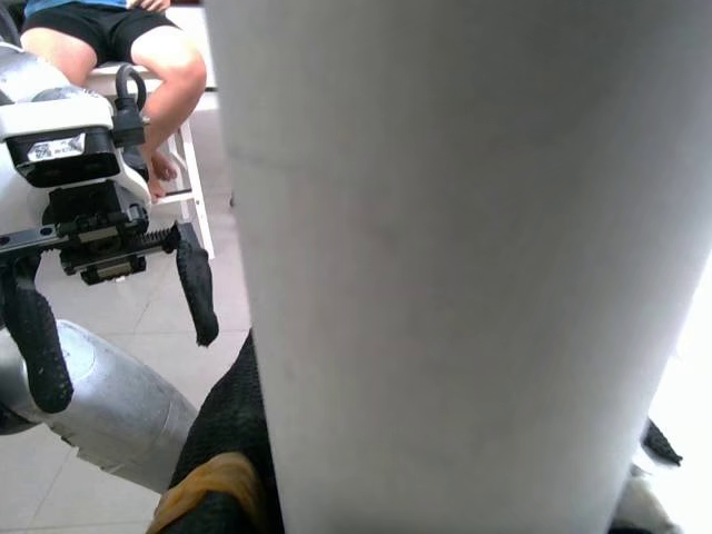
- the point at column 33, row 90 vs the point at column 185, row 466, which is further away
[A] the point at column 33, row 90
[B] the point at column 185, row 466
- A
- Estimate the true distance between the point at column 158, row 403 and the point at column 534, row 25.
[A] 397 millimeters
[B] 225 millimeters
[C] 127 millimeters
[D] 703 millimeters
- A
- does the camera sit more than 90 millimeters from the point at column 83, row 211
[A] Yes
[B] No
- A
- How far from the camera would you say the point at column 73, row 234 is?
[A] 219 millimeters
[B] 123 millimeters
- A
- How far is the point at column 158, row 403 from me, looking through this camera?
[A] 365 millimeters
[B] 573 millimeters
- A
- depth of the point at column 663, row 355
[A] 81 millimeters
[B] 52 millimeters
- B
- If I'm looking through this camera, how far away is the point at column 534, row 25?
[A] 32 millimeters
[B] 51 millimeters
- A
